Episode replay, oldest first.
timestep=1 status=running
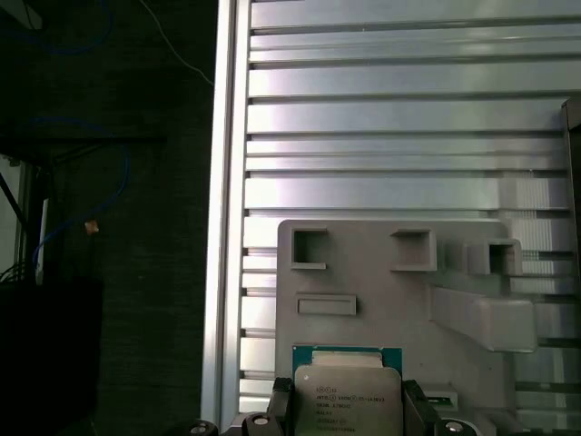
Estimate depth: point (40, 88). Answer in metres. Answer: 1.360 metres
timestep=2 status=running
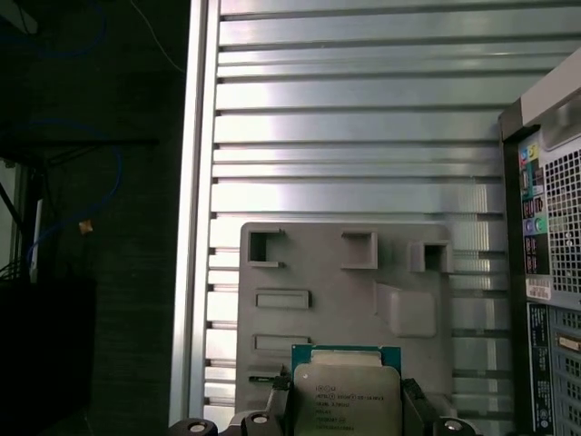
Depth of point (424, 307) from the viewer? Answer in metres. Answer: 0.230 metres
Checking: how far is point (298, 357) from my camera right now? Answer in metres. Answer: 0.139 metres
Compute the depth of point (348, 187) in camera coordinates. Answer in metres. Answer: 0.391 metres
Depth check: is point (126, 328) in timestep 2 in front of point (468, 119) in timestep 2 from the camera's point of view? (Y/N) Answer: N
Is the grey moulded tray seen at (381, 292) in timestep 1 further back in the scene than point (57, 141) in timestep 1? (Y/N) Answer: N
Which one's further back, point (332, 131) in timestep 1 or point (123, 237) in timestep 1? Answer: point (123, 237) in timestep 1
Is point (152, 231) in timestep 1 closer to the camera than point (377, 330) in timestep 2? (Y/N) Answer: N
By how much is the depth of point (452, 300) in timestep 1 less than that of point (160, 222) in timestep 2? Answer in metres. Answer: 1.017 metres
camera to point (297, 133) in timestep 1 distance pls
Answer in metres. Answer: 0.373 metres
